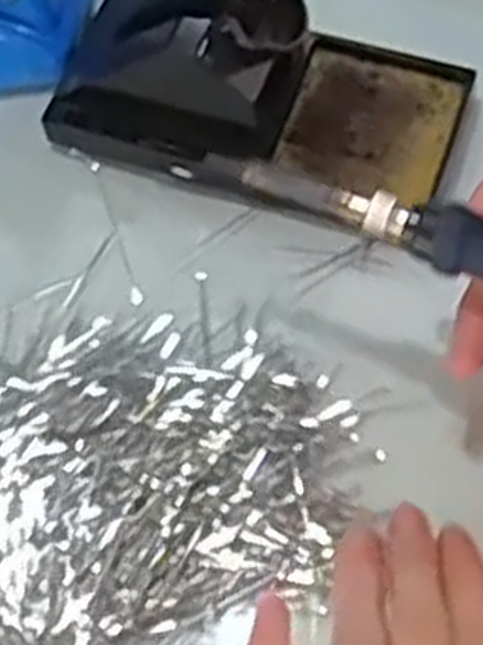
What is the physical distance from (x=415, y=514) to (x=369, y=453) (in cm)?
2.8

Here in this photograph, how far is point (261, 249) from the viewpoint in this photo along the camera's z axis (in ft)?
1.511

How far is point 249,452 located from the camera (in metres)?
0.424

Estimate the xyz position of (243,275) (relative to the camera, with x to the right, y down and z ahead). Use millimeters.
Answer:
(1, -18, 456)

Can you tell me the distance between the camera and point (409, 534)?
400 mm

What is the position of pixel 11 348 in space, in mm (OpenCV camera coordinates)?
(-84, 9, 450)

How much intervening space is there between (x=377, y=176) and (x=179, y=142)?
0.080 meters

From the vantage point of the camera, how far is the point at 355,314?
450mm

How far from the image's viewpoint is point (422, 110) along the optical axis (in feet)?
1.533

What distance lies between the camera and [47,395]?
439mm

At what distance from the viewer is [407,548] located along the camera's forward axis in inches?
15.63

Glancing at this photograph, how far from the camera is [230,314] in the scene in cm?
44.9

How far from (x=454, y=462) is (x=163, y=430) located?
10.2cm

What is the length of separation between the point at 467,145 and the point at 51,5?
0.179 m

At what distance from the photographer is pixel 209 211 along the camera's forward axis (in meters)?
0.470

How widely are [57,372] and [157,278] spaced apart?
0.051m

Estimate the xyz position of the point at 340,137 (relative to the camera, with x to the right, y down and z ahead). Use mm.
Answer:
(39, -72, 464)

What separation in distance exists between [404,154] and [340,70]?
0.151ft
